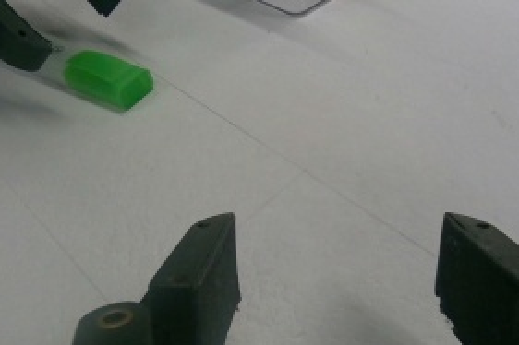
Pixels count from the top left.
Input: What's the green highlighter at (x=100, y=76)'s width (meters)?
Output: about 0.024 m
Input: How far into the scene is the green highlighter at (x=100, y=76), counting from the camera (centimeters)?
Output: about 20.1 cm
